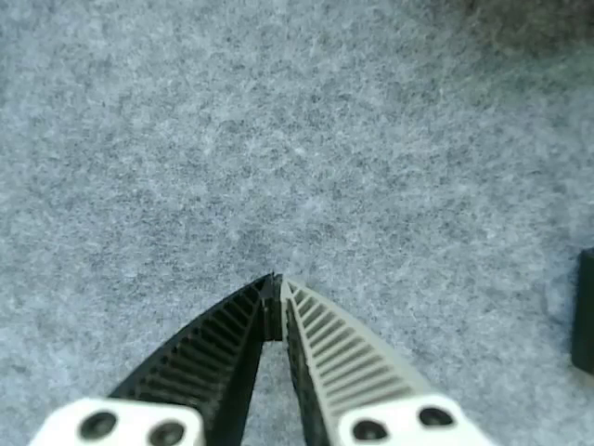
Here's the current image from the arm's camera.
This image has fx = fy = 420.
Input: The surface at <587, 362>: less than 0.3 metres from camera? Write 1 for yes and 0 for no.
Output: 1
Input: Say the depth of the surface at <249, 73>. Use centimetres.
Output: 12.3 centimetres
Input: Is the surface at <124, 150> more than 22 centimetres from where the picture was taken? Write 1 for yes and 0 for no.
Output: 0
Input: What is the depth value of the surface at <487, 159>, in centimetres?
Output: 12.2 centimetres
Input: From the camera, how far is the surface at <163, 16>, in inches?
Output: 4.9 inches
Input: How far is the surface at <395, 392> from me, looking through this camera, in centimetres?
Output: 8.0 centimetres
